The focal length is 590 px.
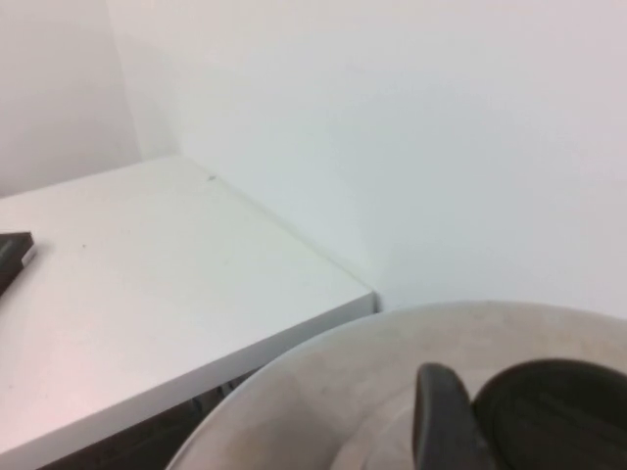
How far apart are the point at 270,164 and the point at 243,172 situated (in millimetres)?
78

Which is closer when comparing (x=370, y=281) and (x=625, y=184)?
(x=625, y=184)

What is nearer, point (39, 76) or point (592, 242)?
point (592, 242)

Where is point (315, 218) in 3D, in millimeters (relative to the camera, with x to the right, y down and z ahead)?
(12, -25, 628)

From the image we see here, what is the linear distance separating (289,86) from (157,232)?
0.243 metres

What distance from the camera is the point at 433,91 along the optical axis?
1.402ft

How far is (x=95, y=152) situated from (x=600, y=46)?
895 millimetres

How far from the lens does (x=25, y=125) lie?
961 millimetres

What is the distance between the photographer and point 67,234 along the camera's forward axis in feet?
2.329

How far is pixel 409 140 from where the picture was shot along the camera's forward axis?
1.527ft

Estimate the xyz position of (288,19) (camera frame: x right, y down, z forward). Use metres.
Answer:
(-0.015, -0.207, 0.550)

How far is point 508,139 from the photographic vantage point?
0.387 meters

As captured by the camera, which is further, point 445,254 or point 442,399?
point 445,254

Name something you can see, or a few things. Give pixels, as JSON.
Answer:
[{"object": "black knob", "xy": [559, 416]}]

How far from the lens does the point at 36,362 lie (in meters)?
0.506

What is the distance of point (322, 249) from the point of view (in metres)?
0.638

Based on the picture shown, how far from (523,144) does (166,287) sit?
1.220 ft

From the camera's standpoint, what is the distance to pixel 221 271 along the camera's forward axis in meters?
0.618
